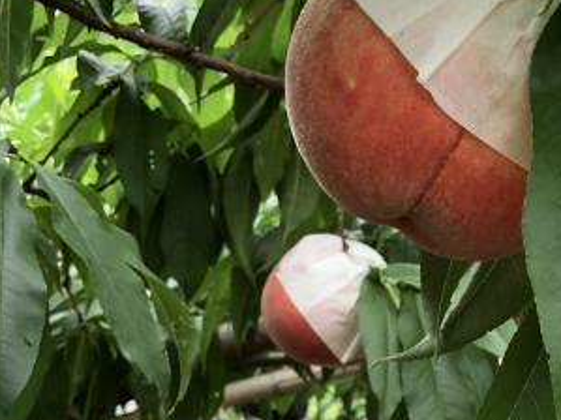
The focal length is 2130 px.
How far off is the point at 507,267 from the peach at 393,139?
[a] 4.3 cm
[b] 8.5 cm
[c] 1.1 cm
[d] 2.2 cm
[b] 8.5 cm
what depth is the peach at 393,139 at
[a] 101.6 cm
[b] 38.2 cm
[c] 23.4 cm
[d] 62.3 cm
[d] 62.3 cm
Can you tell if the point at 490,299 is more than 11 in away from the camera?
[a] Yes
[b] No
[a] Yes
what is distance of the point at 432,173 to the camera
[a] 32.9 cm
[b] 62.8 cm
[b] 62.8 cm
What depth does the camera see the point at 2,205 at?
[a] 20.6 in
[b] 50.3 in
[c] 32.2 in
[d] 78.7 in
[c] 32.2 in
